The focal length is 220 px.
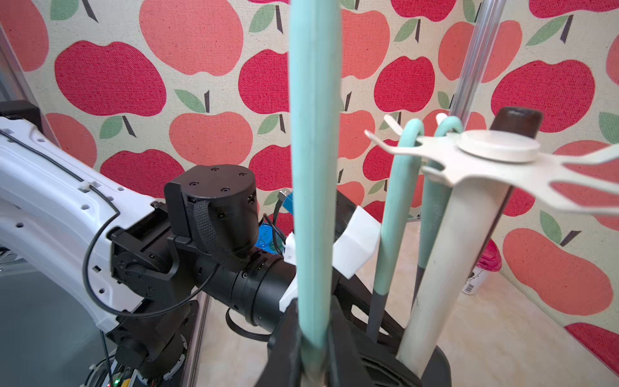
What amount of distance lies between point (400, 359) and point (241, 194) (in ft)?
0.53

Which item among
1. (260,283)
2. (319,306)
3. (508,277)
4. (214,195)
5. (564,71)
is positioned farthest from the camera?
(508,277)

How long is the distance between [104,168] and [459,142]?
2.276ft

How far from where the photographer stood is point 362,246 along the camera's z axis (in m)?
0.12

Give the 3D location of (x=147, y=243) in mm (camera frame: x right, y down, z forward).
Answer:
(-155, 51, 205)

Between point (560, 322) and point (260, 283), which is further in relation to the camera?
point (560, 322)

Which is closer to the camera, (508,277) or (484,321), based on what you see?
(484,321)

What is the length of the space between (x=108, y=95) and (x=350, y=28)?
1.783 ft

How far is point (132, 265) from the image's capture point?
201mm

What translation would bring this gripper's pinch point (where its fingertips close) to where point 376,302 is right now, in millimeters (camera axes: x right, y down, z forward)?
(47, 27, 60)

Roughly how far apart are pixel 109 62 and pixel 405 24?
650mm

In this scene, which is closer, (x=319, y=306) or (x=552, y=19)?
(x=319, y=306)

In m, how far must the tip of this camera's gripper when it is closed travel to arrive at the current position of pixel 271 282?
0.09

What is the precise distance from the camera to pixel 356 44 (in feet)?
1.68

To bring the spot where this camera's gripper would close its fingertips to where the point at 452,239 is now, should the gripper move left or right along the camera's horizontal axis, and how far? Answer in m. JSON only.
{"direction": "right", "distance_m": 0.071}

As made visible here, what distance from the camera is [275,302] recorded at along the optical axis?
0.17 meters

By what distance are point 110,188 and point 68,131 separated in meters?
0.42

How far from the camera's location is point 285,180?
0.63 meters

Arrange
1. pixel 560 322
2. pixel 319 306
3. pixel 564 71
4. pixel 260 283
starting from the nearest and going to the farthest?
pixel 319 306
pixel 260 283
pixel 564 71
pixel 560 322

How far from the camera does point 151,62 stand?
0.45 metres

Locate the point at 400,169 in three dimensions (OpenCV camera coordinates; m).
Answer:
(0.048, -0.008, 0.116)

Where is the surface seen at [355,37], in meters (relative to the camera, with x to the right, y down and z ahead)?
(0.104, -0.324, 0.507)

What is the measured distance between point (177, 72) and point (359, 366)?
0.57 meters

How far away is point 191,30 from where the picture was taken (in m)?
0.43

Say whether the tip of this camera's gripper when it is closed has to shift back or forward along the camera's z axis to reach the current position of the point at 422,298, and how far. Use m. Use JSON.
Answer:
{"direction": "forward", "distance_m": 0.037}

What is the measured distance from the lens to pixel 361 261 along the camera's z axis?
0.410ft
